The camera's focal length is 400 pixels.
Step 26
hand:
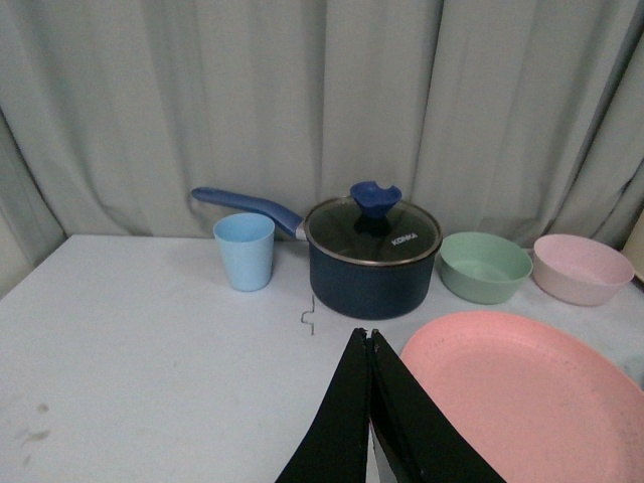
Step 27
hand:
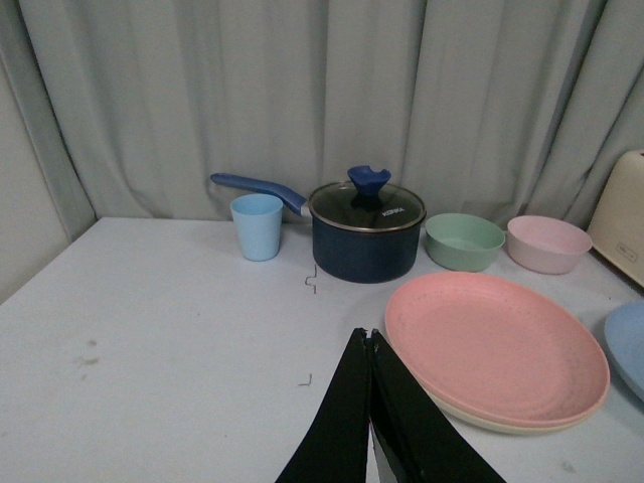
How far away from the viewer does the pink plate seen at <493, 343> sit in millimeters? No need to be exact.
454
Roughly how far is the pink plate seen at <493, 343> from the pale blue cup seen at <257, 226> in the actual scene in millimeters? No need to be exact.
338
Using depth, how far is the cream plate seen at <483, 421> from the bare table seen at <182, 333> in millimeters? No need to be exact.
334
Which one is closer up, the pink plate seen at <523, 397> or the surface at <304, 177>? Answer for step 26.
pink plate seen at <523, 397>
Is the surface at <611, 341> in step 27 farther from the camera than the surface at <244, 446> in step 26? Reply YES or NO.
YES.
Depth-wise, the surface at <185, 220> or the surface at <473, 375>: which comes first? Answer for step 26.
surface at <473, 375>
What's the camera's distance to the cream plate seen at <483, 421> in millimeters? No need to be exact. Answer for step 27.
347
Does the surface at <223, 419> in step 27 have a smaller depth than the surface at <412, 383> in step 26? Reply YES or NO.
NO.
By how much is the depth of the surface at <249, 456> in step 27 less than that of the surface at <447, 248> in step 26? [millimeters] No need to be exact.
226
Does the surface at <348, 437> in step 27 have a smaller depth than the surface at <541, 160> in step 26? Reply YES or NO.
YES.
